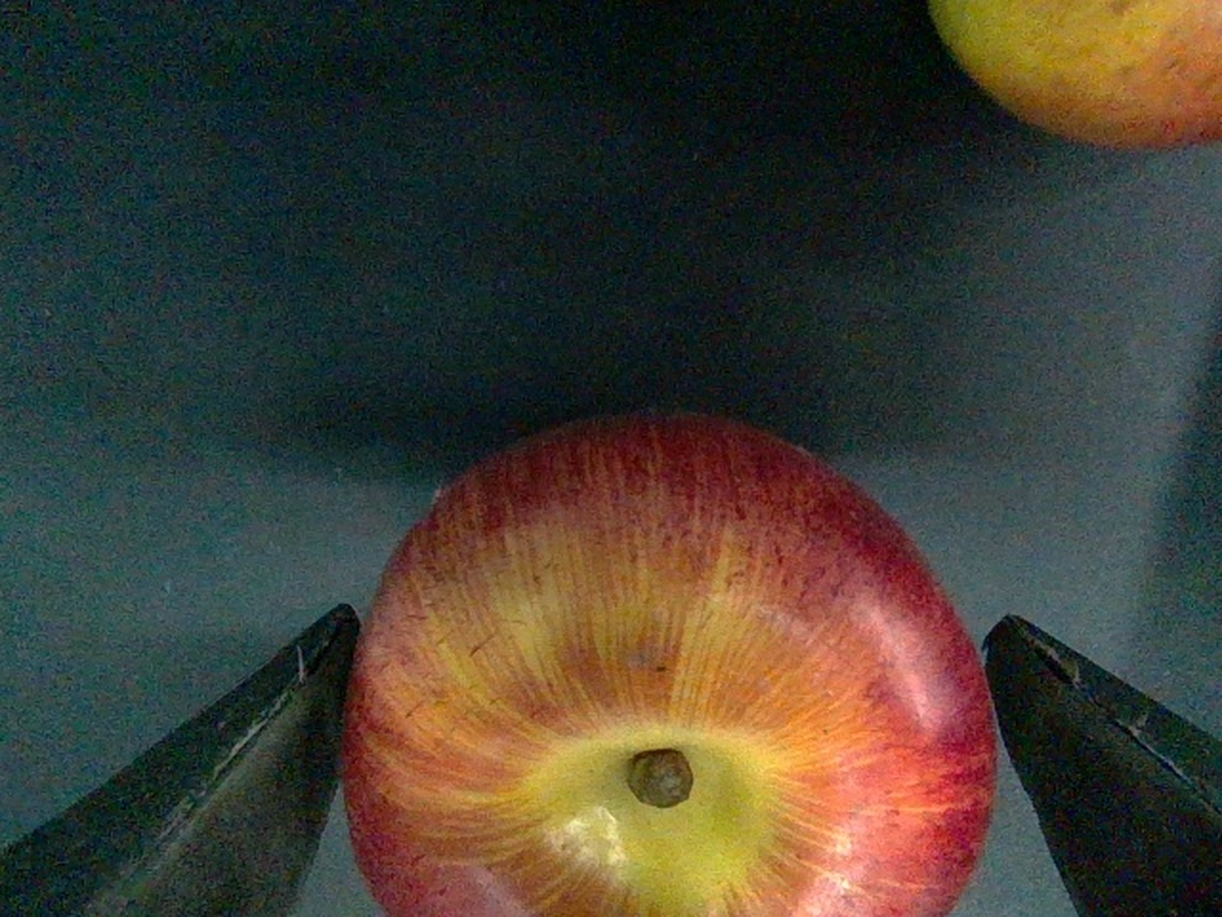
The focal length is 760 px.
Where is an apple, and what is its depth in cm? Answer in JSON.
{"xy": [669, 677], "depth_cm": 7.2}
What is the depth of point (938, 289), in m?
0.14
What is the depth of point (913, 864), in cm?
7.7
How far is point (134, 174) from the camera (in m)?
0.13
